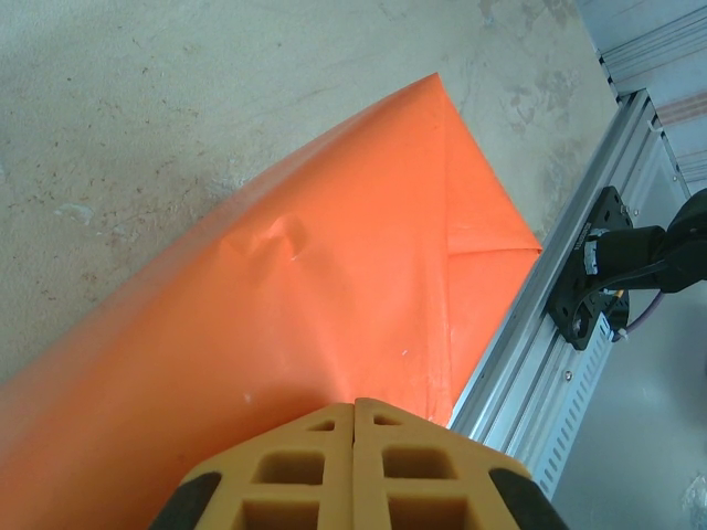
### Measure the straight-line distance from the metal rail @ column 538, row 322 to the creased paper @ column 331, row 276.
approximately 36.6 cm

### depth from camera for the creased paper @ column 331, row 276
approximately 9.1 cm

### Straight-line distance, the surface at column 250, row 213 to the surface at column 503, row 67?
approximately 40.0 cm

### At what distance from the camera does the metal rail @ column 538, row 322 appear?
approximately 40.4 cm

